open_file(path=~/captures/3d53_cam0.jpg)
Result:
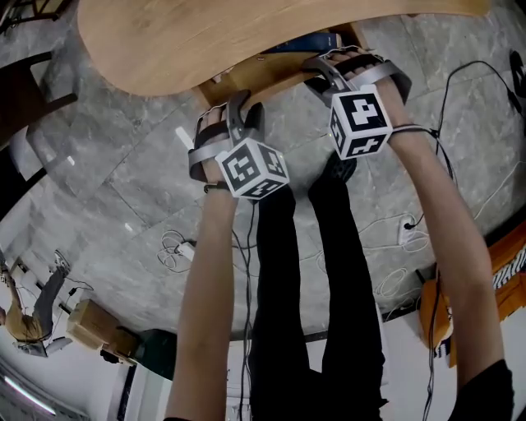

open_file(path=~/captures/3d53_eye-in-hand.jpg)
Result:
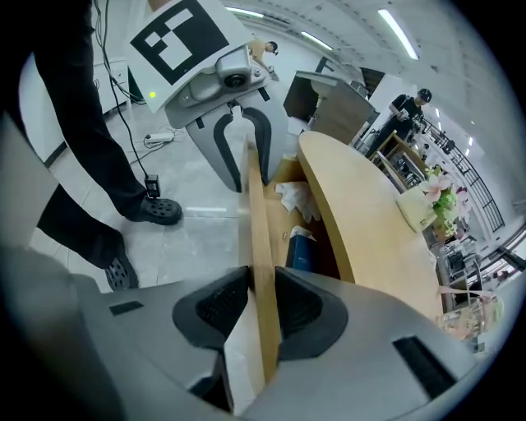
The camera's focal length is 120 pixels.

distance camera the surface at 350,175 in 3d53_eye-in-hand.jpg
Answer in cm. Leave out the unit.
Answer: 19.9
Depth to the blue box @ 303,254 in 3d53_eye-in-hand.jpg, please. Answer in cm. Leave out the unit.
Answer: 17.1
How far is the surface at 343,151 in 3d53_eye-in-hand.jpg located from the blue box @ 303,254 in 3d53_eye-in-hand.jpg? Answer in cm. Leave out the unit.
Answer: 30.1
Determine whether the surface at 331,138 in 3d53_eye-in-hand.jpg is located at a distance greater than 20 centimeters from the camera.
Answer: yep
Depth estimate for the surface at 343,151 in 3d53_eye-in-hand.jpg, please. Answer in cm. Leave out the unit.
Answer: 28.9
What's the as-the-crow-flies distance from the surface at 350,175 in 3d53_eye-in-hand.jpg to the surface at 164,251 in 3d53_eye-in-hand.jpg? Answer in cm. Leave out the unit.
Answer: 64.6
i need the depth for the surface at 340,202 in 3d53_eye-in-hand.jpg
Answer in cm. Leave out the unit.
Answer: 13.6
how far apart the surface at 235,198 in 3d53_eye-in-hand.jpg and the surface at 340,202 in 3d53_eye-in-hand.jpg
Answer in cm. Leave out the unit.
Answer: 57.1
